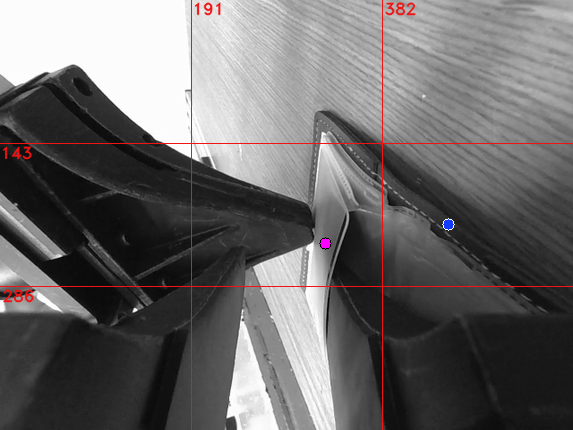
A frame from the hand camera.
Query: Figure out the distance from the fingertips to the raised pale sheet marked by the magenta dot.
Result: 2.0 centimetres
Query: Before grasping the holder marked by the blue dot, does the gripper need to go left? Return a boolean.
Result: False
